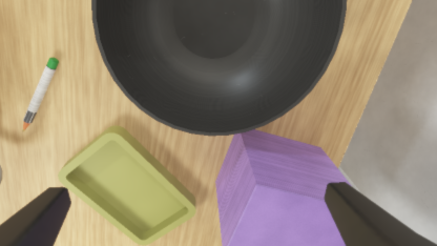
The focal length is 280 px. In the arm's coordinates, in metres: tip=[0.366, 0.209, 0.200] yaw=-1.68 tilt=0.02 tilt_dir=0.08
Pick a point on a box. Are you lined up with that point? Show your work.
Box: pixel (278, 203)
Going straight down, the gripper lands at: (196, 67)
Offset right in the image ≈ 0.058 m
Offset up in the image ≈ -0.078 m
Image right, in the arm's axes = (cos(yaw), sin(yaw)) = (cos(-1.68), sin(-1.68)) = (-0.109, -0.994)
Image up, in the arm's axes = (-sin(yaw), cos(yaw)) = (0.994, -0.109)
Move = offset right × image right + offset up × image up = 0.058 × (-0.109, -0.994) + (-0.078) × (0.994, -0.109) = (-0.084, -0.049) m
New position = tip + move = (0.366, 0.209) + (-0.084, -0.049) = (0.282, 0.160) m
Distance to move = √((-0.084)² + (-0.049)²) = 0.097 m
Lined up (within 0.02 m)? 0.097 ≥ 0.02, so no
